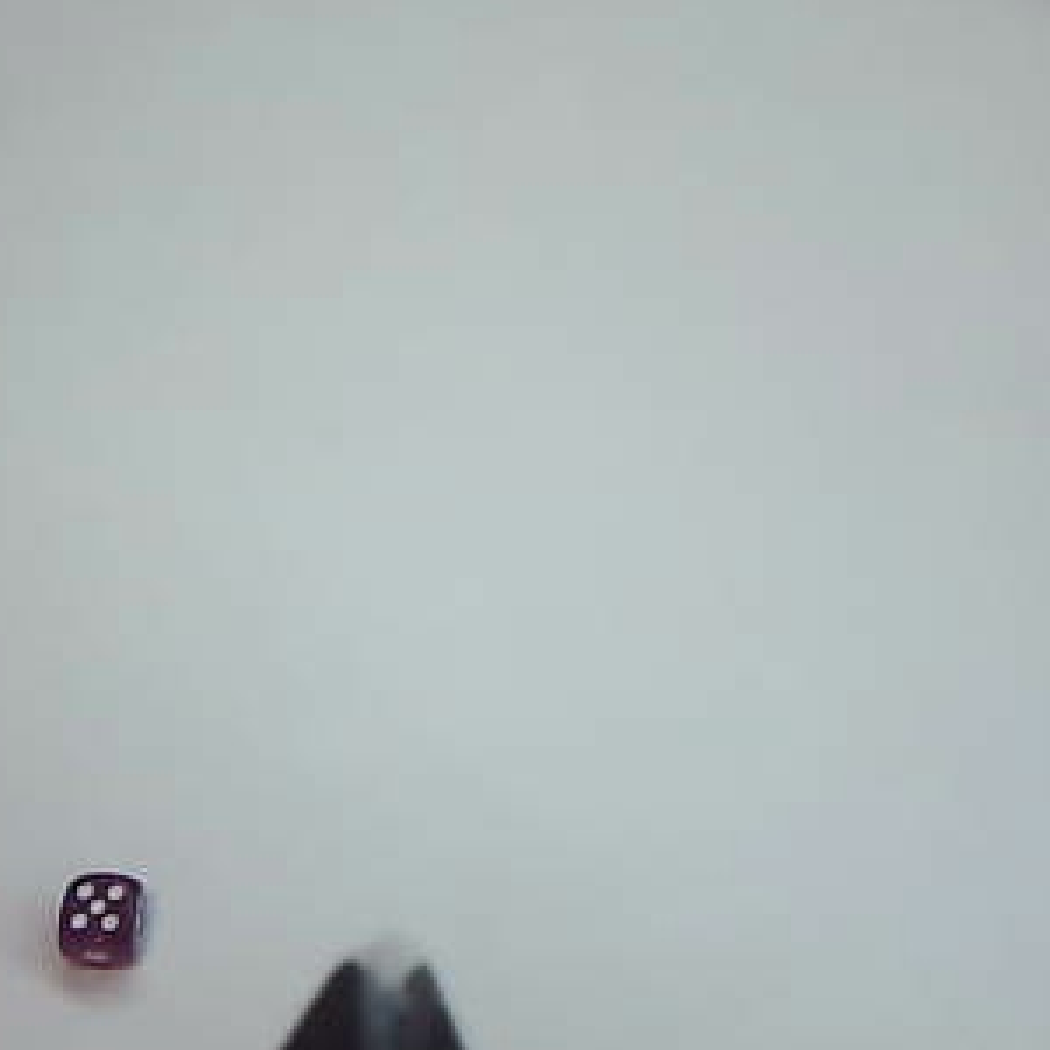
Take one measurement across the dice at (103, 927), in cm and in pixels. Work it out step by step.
Real size ≈ 1.5 cm
Edges: (103, 873), (103, 967)
Size in the image = 967 - 873 = 94 px
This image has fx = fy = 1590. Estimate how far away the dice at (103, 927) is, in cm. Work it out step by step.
Depth = focal length · real size / size in the image = 1590 · 1.5 / 94 = 25.4 cm
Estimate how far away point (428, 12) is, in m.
0.43
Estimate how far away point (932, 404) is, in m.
0.36
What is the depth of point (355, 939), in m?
0.27
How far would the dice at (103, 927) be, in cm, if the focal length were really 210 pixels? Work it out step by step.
Depth = focal length · real size / size in the image = 210 · 1.5 / 94 = 3.4 cm
